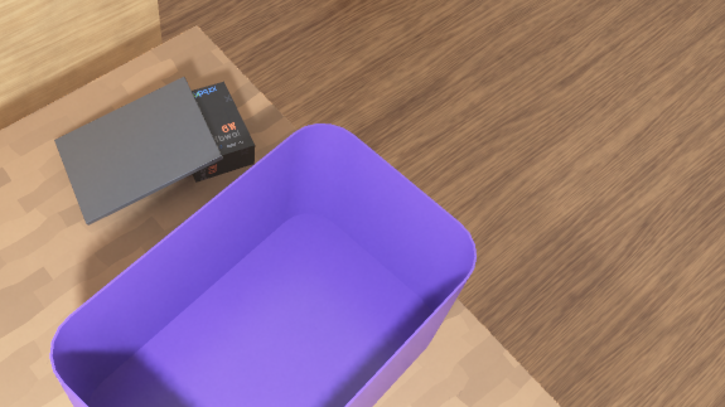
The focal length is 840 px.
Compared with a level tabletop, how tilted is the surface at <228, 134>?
about 0 deg
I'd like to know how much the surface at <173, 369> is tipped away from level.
about 0 deg
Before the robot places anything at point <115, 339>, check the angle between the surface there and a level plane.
about 90 deg
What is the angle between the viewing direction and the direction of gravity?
about 31 deg
